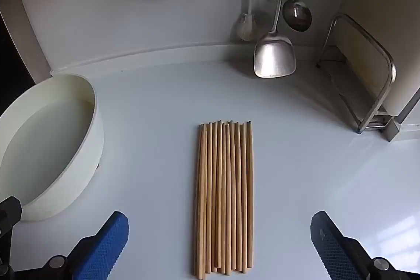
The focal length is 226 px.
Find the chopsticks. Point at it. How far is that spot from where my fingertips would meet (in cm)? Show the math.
Where the fingertips would meet: at (221, 218), depth ≈ 12.9 cm
Chopsticks: at (224, 196), depth ≈ 30.8 cm
Forward = object depth - fingertip depth = 30.8 - 12.9 = 17.9 cm
Right of the fingertips ≈ 0.6 cm
Down from the fingertips ≈ 2.0 cm
Total distance = sqrt(forward^2 + right^2 + down^2) = sqrt(17.9^2 + 0.6^2 + 2.0^2) = 18.0 cm
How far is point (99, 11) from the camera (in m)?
0.343
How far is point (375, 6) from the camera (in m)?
0.278
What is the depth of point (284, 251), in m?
0.271
